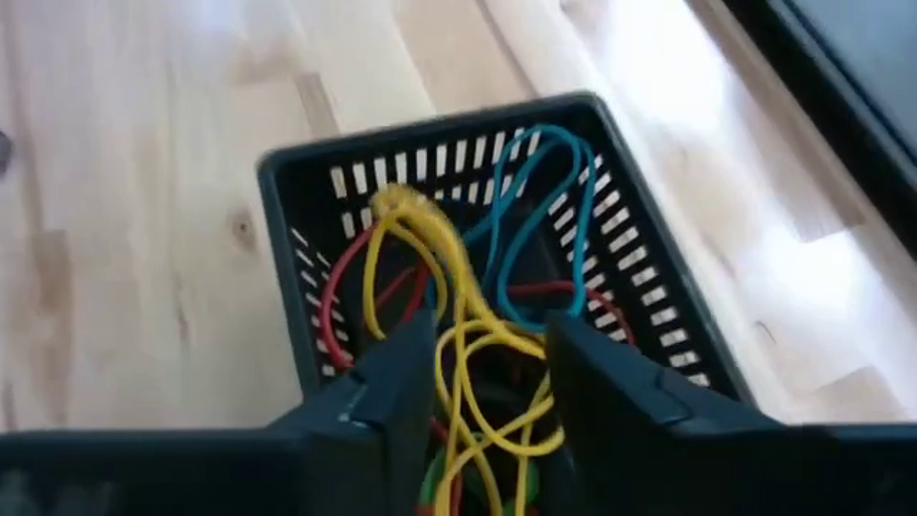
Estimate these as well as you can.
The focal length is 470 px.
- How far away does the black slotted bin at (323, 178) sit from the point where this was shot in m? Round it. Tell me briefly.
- It's about 0.14 m away.
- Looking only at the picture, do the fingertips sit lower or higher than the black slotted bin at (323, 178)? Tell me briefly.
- The fingertips are lower in the picture.
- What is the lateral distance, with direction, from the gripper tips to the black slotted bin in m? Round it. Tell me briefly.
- 0.05 m to the left, approximately.
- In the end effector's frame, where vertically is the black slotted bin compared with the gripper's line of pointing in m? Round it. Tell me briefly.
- A correction of 0.03 m up.
